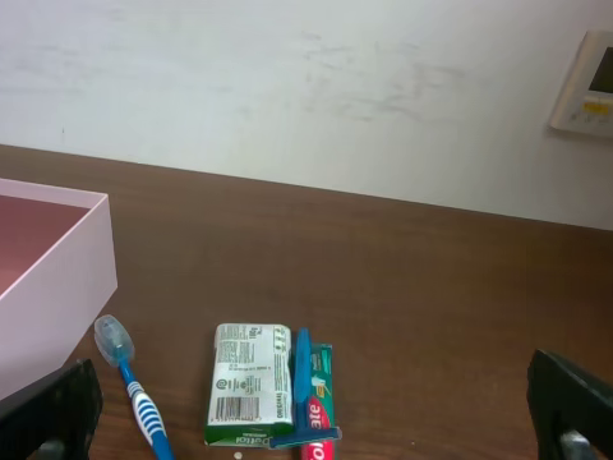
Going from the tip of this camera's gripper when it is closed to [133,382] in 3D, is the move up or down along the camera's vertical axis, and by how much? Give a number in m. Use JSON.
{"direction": "down", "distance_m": 0.066}

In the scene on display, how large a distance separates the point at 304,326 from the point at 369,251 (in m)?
0.162

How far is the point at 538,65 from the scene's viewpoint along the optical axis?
1.765ft

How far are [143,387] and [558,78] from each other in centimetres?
59.9

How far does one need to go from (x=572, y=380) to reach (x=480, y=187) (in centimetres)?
59.2

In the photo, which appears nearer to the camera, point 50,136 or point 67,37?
point 67,37

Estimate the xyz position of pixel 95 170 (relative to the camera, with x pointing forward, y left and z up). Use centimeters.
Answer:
(57.0, 29.5, 8.3)

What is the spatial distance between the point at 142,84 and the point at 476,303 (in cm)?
50.5

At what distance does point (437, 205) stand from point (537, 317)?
256mm

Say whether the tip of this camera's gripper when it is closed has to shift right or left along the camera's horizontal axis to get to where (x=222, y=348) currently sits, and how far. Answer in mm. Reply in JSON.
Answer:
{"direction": "left", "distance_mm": 56}

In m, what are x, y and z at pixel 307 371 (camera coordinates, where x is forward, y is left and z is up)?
(0.280, 0.000, -0.095)

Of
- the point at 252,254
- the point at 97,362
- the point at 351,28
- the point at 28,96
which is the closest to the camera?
the point at 97,362

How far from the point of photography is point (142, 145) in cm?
60.6

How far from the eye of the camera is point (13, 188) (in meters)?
0.320

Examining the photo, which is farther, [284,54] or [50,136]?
[50,136]

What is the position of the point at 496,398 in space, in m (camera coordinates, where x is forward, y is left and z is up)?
(0.322, -0.147, -0.130)

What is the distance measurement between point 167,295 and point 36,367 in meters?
0.124

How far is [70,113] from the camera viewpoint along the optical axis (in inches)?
23.03

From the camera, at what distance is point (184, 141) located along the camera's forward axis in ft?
1.972

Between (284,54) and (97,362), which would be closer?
(97,362)

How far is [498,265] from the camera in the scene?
0.506m

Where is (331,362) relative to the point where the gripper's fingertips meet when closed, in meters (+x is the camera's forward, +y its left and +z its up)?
(0.217, -0.021, -0.065)

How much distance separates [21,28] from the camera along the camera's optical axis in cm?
53.2

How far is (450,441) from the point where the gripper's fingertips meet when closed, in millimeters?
238

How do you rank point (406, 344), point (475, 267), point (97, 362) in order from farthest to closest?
1. point (475, 267)
2. point (406, 344)
3. point (97, 362)

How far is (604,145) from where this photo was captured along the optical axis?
0.586 meters

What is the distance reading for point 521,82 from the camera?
1.800ft
